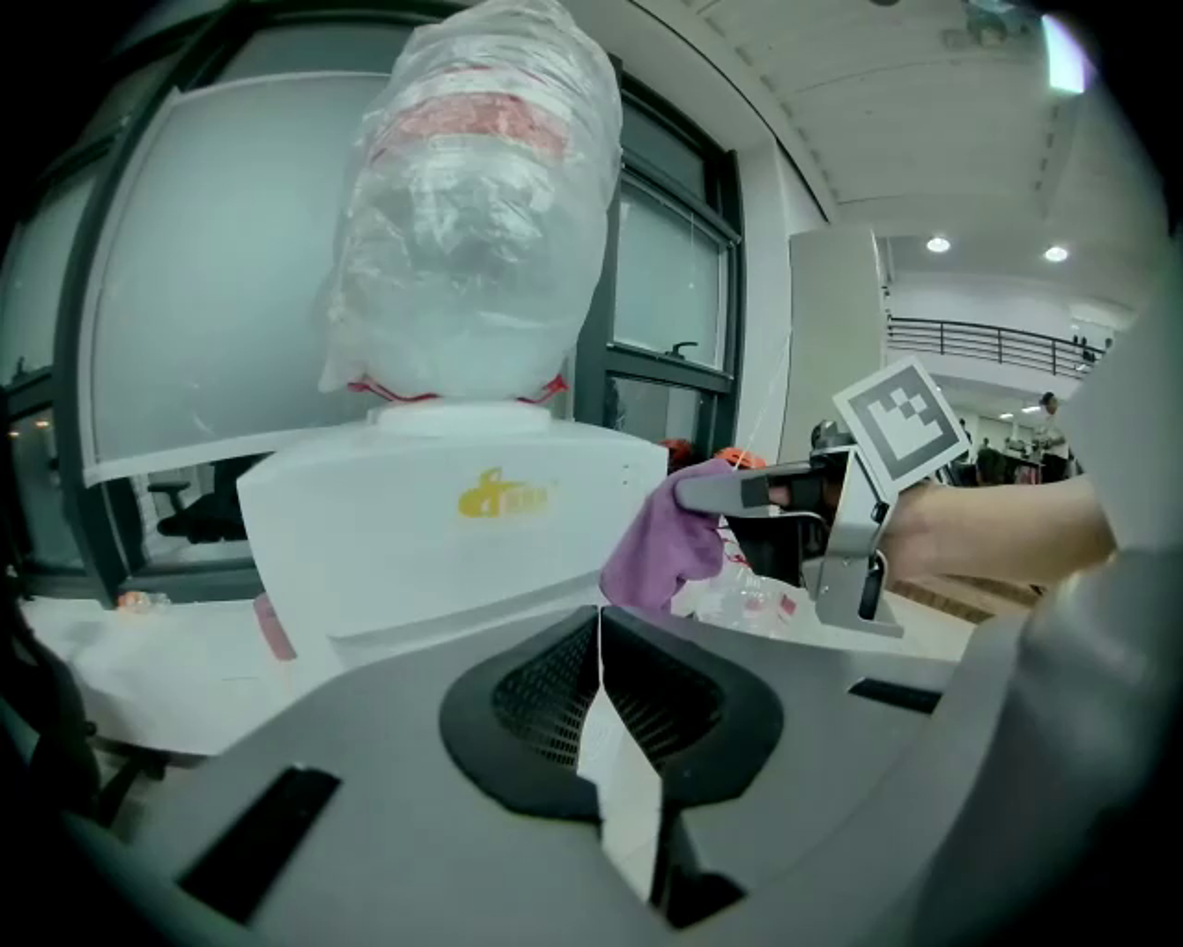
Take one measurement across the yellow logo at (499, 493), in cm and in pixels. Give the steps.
Actual size ≈ 4.9 cm
Edges: (463, 493), (546, 493)
Size in the image = 546 − 463 = 83 px
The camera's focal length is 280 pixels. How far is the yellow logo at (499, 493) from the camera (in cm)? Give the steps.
Depth = focal length × actual size / size in the image = 280 × 4.9 / 83 = 16.5 cm
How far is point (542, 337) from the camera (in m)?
0.203
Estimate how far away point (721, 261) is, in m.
1.180
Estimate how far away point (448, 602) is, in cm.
14.7
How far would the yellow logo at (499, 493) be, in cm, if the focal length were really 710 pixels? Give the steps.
Depth = focal length × actual size / size in the image = 710 × 4.9 / 83 = 41.9 cm
